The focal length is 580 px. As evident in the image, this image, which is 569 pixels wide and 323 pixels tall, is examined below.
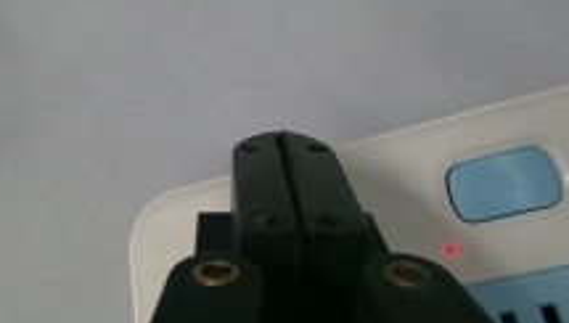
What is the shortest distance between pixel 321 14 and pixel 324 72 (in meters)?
0.018

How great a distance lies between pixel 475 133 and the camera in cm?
11.0

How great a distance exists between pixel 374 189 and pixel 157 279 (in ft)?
0.151

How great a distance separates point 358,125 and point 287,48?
3.1cm

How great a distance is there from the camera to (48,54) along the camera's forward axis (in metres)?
0.179

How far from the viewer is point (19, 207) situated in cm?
16.3

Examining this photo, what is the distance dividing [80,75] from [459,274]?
0.125 m

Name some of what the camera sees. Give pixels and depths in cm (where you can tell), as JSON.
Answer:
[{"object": "blue switch", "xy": [504, 181], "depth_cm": 10.5}, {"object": "small red light", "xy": [451, 252]}]

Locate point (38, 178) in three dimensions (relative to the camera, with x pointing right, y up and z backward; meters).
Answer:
(-0.074, -0.005, -0.164)

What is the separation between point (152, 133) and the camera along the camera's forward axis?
16.0 cm

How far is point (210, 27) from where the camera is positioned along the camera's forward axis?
0.166 m

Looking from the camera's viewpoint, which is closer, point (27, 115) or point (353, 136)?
point (353, 136)

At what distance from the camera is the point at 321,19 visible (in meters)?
0.158

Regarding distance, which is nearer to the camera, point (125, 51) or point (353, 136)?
point (353, 136)

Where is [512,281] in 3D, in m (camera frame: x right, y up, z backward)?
(0.037, -0.020, -0.100)

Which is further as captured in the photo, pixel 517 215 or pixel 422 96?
pixel 422 96

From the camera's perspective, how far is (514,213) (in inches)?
4.06

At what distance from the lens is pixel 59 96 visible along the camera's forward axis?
17.2 centimetres
